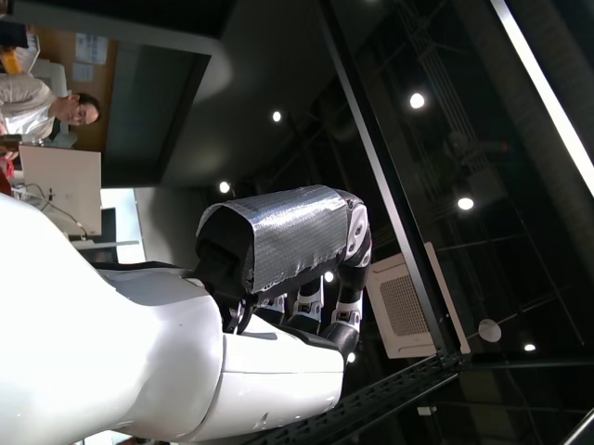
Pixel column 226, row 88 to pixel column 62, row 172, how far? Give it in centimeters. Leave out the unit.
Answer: 244.8
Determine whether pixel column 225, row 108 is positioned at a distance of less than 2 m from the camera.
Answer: no
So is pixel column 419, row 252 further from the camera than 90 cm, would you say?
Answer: no
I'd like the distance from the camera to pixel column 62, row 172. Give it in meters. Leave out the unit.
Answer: 1.679
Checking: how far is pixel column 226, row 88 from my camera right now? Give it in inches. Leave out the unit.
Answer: 149.5
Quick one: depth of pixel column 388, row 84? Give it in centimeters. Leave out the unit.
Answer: 358.1
